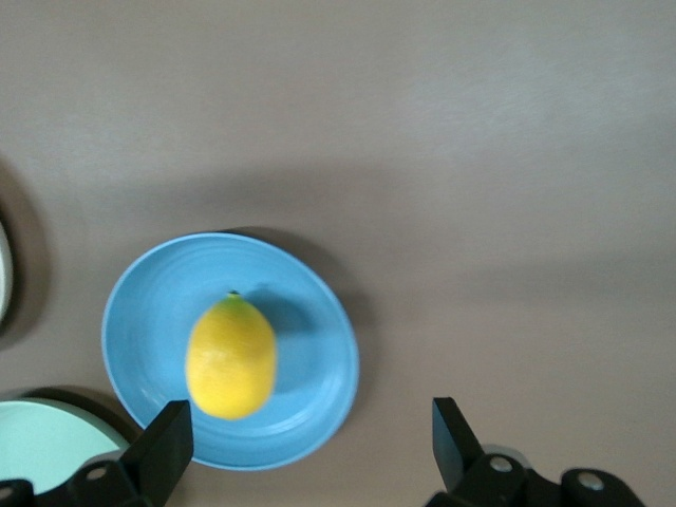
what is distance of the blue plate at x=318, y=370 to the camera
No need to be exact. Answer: Depth: 13 inches.
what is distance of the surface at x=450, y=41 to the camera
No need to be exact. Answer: Depth: 10 inches.
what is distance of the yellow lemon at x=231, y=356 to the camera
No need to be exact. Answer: Depth: 11 inches.
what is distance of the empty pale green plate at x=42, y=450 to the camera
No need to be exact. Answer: Depth: 14 inches.
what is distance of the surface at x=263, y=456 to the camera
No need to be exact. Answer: Depth: 13 inches.
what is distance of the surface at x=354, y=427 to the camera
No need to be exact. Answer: Depth: 14 inches.
